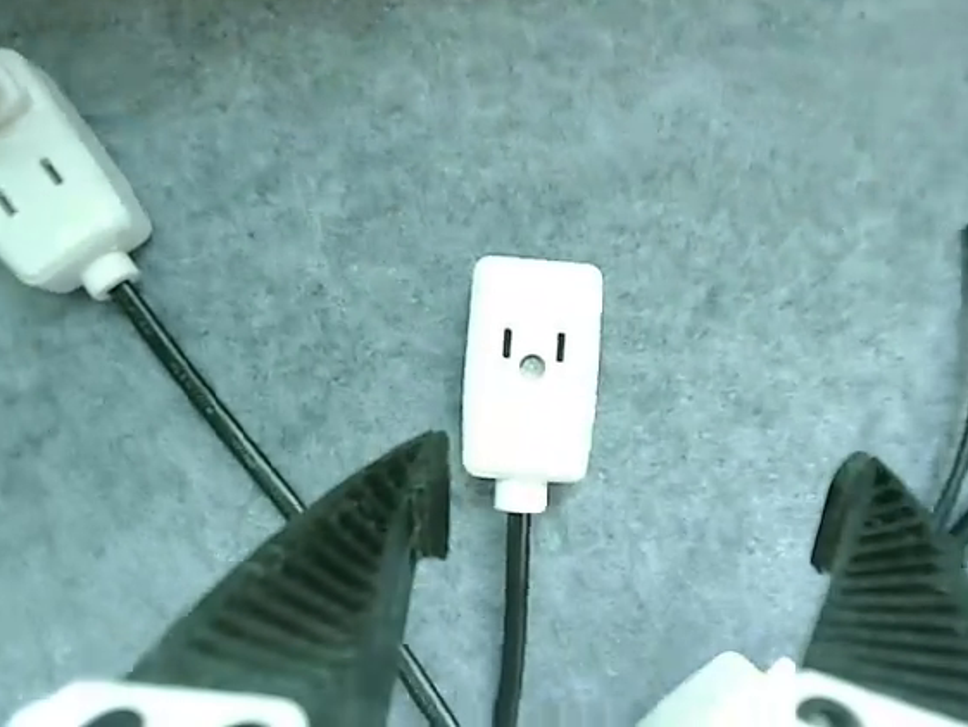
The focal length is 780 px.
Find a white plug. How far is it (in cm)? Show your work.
Location: (535, 313)
Endpoints: (520, 511), (541, 260)
Apparent size = sqrt((541 - 520)^2 + (511 - 260)^2) = 252 px
Physical size ≈ 5.7 cm
Distance from the camera = focal length * physical size / apparent size = 780 * 5.7 / 252 = 17.6 cm
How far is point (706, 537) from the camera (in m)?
0.191
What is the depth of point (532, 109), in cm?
20.5
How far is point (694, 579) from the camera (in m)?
0.190
